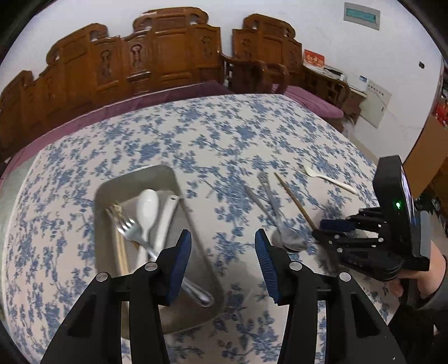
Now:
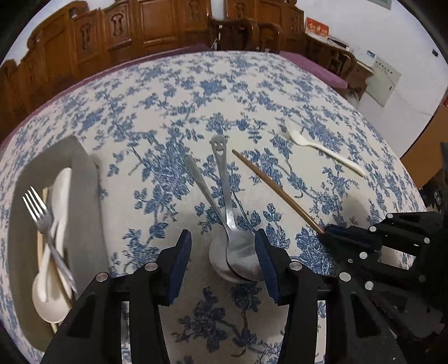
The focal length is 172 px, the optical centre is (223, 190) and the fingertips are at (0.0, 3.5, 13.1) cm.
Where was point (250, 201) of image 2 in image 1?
[288, 212]
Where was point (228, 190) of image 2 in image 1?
[276, 206]
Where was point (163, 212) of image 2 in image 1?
[239, 221]
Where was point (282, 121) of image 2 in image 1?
[299, 160]
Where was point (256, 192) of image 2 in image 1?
[291, 207]
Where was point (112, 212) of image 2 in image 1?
[199, 222]
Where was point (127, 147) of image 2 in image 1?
[198, 178]
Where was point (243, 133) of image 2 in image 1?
[276, 170]
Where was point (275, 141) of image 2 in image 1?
[296, 175]
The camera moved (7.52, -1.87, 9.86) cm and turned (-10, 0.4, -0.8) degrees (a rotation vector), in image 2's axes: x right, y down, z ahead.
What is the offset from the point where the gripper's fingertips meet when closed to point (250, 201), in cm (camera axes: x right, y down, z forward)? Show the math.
Match in image 1: (288, 212)
Lens distortion: too large to triangulate
Depth ≈ 16.1 cm
Right of the camera = (x − centre x) × depth ÷ focal length = (250 − 223) × 16.1 ÷ 172 = 2.5 cm
Down from the camera = (y − centre y) × depth ÷ focal length = (201 − 190) × 16.1 ÷ 172 = 1.0 cm
Offset = (right, down, depth) − fingertips = (2.5, 1.0, 16.1) − (0.0, 3.5, 13.1) = (2.5, -2.5, 3.0) cm
Is that point where the fingertips would close? no
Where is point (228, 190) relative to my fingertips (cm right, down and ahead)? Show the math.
Match in image 1: (276, 206)
Lens distortion: small
Corrected for the turn = (276, 206) rotated by (10, -0.4, 0.8) degrees = (275, 177)
Shift in x = 275 − 228 = 47 px
Pixels from centre = 275 − 223 = 52 px
Depth = (focal length × move right − pixels from centre × move ahead) ÷ shift = (172 × 7.52 − 52 × 9.86) ÷ 47 = (1293.44 − 512.72) ÷ 47 = 780.72 ÷ 47 = 16.6 cm
Right of the camera = (x − centre x) × depth ÷ focal length = (228 − 223) × 16.6 ÷ 172 = 0.5 cm
Down from the camera = (y − centre y) × depth ÷ focal length = (190 − 190) × 16.6 ÷ 172 = 0.0 cm
Offset = (right, down, depth) − fingertips = (0.5, 0.0, 16.6) − (0.0, 3.5, 13.1) = (0.5, -3.5, 3.5) cm
Is that point where the fingertips would close? no
